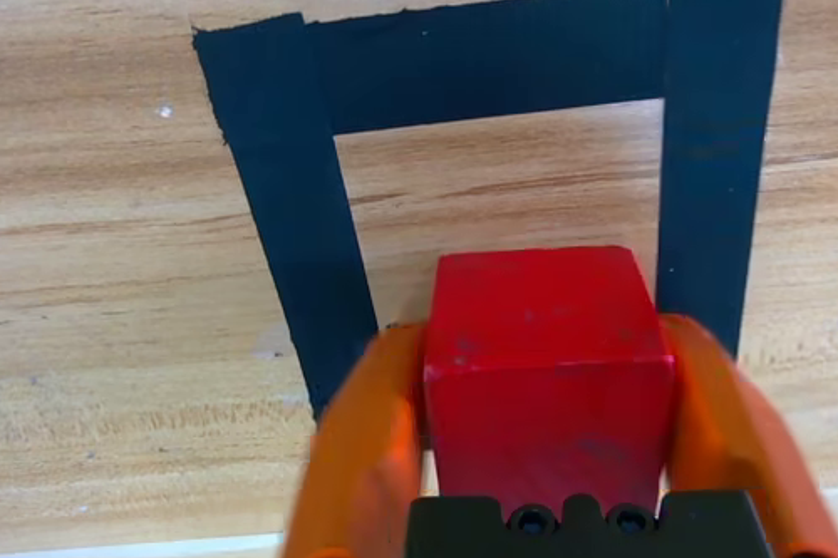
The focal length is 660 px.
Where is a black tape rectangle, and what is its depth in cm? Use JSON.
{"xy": [574, 49], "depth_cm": 11.7}
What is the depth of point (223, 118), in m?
0.122
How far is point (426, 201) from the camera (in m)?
0.132
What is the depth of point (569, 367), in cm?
10.3
